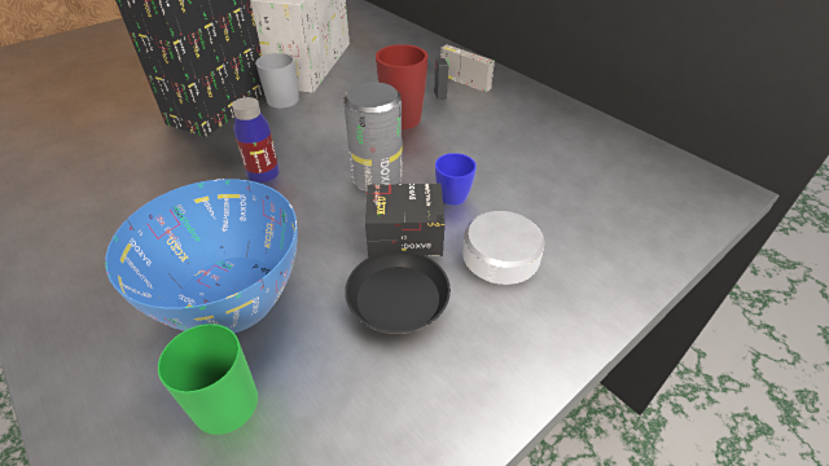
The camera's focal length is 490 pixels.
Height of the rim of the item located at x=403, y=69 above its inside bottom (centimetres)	9.8
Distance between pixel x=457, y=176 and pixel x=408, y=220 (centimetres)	9.7
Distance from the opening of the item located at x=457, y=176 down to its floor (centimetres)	4.6
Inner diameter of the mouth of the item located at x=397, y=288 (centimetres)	10.0
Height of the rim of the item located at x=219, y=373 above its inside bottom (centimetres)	7.3
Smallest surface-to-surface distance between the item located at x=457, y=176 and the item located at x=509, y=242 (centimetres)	4.9
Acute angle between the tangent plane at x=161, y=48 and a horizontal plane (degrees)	90
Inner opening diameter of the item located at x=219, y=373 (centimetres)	5.7
